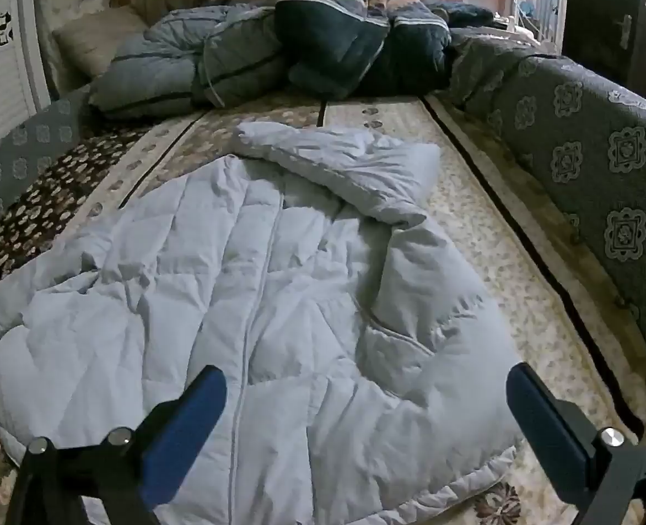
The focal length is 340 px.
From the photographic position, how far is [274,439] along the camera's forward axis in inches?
8.47

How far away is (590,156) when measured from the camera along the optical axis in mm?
379

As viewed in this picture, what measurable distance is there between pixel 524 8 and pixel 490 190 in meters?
2.043

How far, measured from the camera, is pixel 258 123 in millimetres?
708

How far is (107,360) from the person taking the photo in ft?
0.863

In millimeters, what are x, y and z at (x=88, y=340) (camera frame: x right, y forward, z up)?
(-240, 277, -76)

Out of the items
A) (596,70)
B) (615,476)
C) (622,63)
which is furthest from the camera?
(596,70)

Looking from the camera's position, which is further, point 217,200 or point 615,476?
point 217,200

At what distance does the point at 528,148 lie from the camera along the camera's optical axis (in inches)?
21.24

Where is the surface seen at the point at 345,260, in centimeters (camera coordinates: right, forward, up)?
(2.5, 38.7, 0.3)

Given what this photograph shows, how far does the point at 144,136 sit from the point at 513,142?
42.26 inches

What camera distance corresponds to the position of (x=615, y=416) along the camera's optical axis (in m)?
0.214

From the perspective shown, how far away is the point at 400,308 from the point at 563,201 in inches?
14.62

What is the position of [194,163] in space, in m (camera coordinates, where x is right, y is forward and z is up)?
(-0.305, 0.732, 0.229)

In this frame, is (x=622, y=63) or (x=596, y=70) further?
(x=596, y=70)

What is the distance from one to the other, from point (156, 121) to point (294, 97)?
528 millimetres

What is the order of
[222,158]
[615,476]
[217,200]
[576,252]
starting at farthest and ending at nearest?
[222,158] > [217,200] > [576,252] > [615,476]

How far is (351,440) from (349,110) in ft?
2.938

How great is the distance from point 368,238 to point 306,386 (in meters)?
0.210

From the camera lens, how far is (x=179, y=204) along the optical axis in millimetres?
519

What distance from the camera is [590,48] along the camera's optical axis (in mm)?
1512

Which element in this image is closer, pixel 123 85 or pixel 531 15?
pixel 123 85

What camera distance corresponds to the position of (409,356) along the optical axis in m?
0.248
